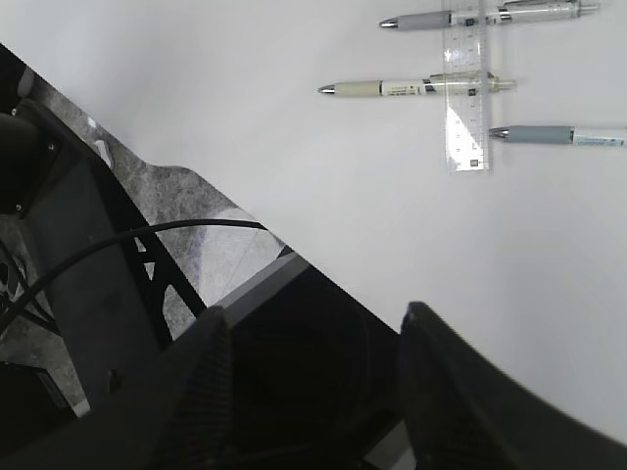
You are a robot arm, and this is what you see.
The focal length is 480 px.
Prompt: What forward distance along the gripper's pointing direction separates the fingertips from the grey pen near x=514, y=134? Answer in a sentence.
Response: For the fingertips to be even with the grey pen near x=514, y=134, the arm must advance 22.4 cm.

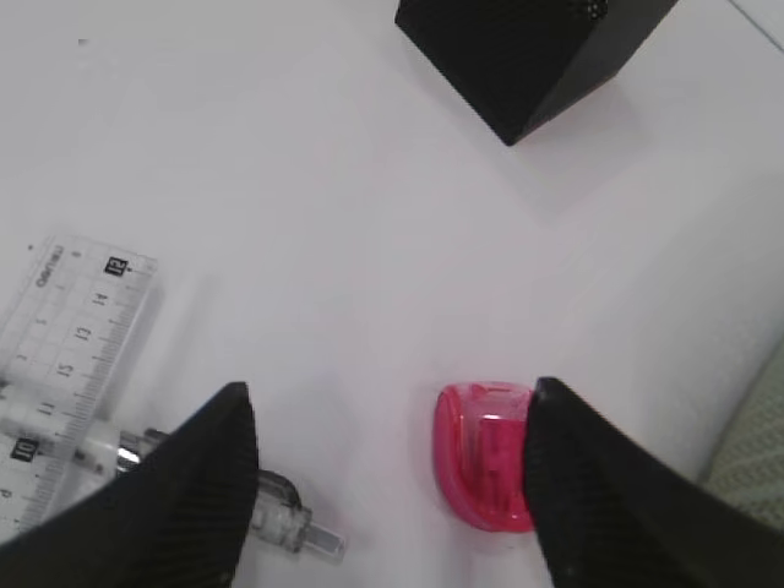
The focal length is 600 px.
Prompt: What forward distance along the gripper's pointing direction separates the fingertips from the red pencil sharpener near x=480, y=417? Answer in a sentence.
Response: For the fingertips to be even with the red pencil sharpener near x=480, y=417, the arm must advance 3.9 cm.

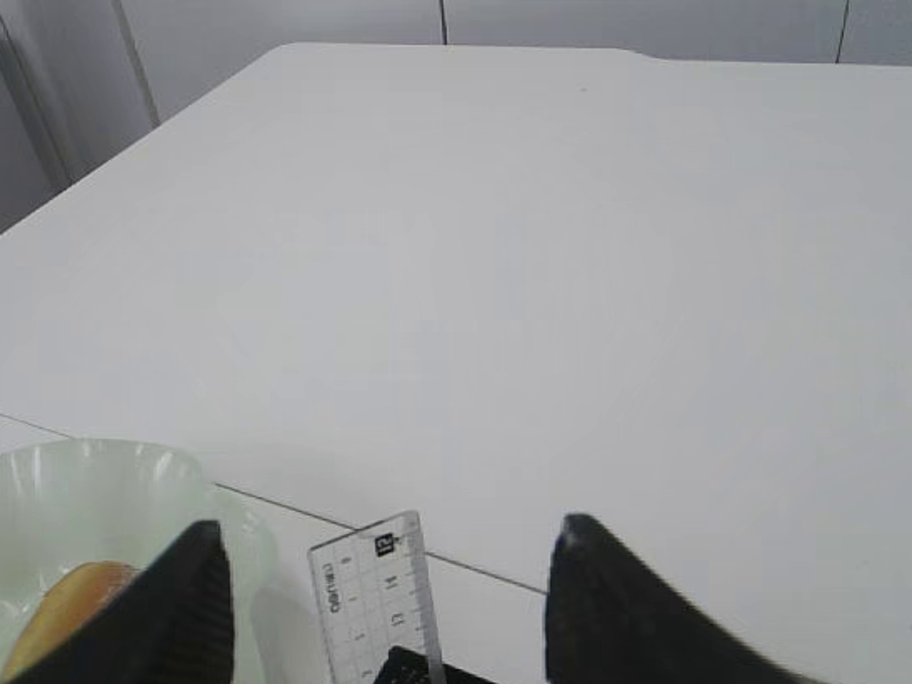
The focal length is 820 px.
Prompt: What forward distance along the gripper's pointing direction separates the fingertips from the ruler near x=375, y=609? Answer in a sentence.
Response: For the fingertips to be even with the ruler near x=375, y=609, the arm must advance 6.1 cm.

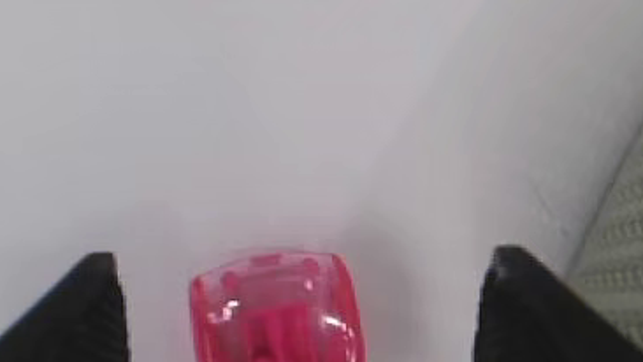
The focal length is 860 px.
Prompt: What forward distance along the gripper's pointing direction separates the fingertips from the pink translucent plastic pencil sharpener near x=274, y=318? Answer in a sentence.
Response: For the fingertips to be even with the pink translucent plastic pencil sharpener near x=274, y=318, the arm must advance 5.4 cm.

